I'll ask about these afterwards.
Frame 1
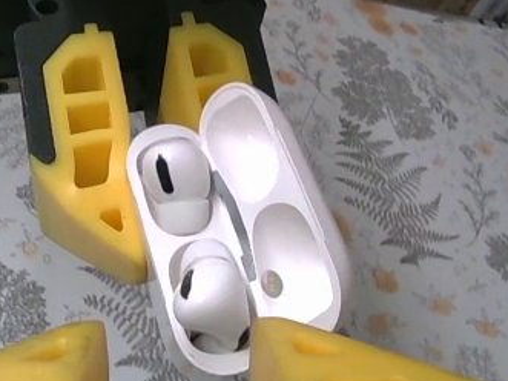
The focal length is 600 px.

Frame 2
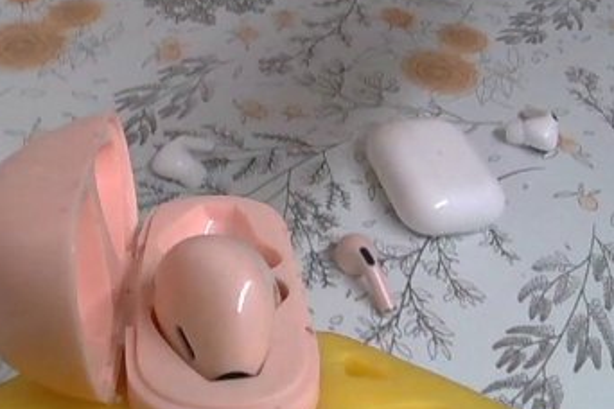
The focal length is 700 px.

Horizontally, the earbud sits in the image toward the left.
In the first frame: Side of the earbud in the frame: left.
